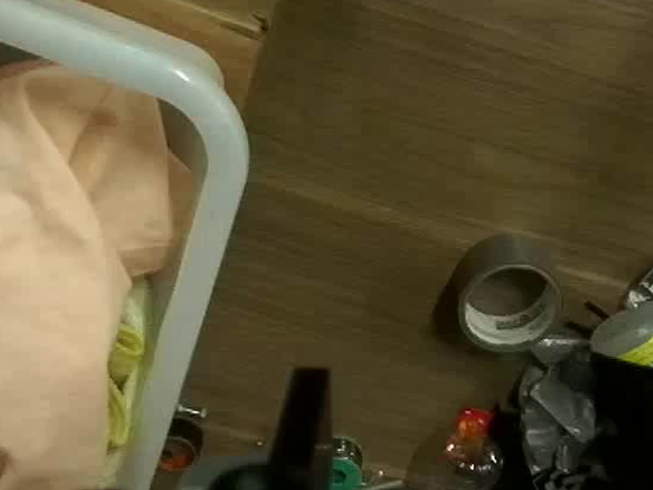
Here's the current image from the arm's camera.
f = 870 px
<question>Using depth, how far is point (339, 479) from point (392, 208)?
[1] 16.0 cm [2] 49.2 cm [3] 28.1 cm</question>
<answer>3</answer>
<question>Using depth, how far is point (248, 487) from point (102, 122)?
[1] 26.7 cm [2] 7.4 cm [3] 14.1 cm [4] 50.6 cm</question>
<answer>1</answer>
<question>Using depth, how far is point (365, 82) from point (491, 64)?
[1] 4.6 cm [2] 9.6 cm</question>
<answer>2</answer>
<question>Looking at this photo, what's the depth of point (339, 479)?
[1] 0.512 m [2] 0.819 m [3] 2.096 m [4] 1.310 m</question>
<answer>2</answer>
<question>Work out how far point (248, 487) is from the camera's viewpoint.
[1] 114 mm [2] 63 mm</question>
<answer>1</answer>
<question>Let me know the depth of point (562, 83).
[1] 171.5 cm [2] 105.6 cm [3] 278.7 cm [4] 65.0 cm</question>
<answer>4</answer>
